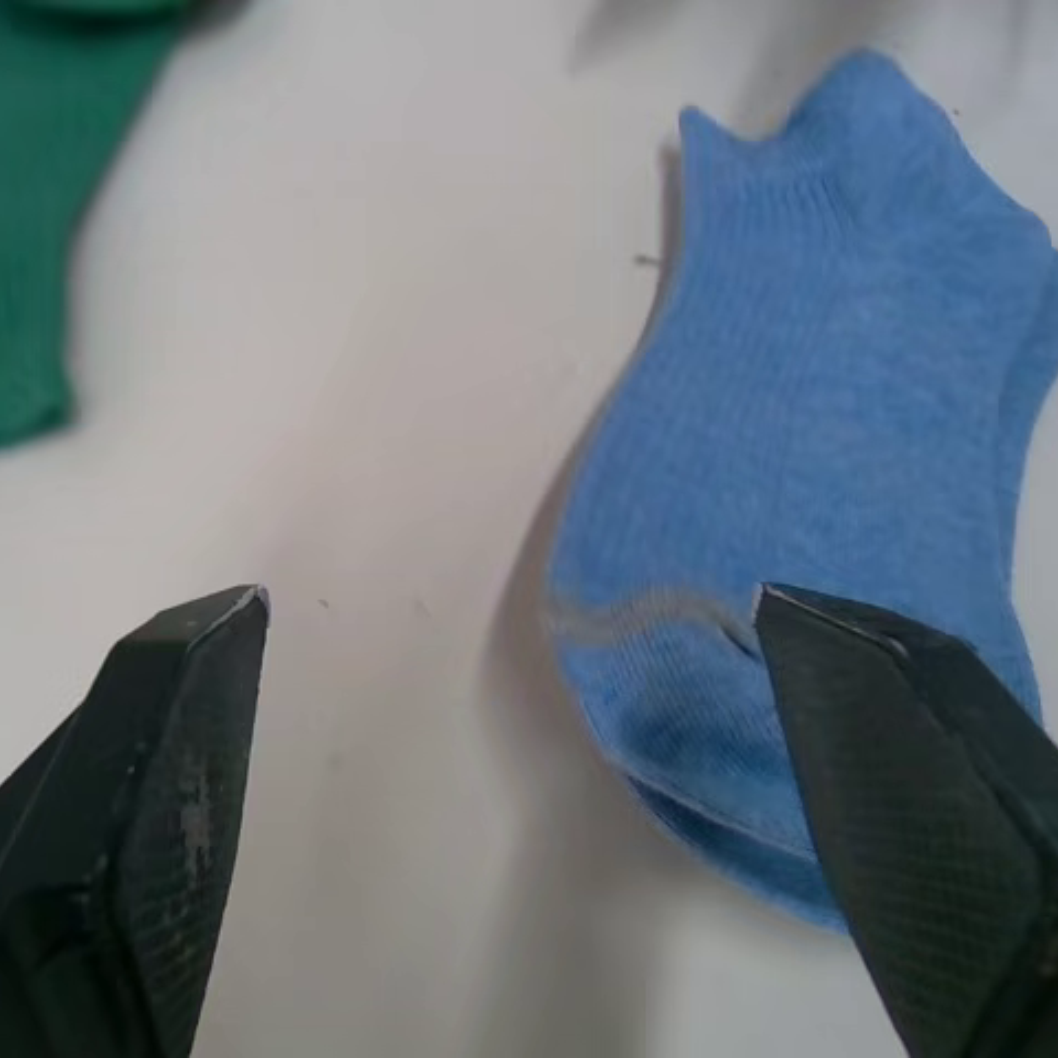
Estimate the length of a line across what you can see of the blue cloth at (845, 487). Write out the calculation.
True size ≈ 8.6 cm
Edge pixels: (604, 415), (1009, 537)
Size in pixels = √((1009 − 604)² + (537 − 415)²) = 423 px
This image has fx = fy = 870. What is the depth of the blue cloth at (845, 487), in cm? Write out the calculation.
Distance = focal length × true size / size in pixels = 870 × 8.6 / 423 = 17.7 cm
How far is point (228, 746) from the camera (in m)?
0.08
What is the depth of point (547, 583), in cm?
15.6
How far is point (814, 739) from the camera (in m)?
0.09
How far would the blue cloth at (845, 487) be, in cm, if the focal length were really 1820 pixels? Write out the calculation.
Distance = focal length × true size / size in pixels = 1820 × 8.6 / 423 = 37.0 cm
